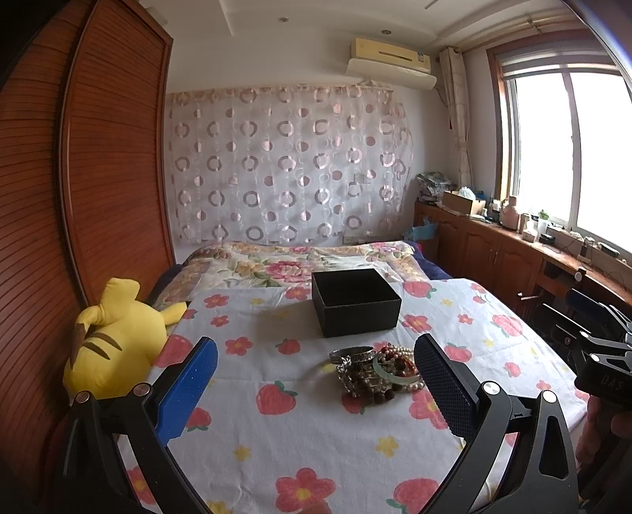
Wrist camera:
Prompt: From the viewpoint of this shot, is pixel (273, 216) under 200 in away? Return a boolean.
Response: True

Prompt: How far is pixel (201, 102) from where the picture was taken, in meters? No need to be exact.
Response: ~1.63 m.

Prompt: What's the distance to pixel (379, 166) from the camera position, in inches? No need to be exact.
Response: ~82 in.

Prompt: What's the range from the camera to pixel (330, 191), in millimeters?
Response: ~2140 mm.

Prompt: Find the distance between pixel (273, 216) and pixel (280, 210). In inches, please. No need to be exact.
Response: ~3 in.

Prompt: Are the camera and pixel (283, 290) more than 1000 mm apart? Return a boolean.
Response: False

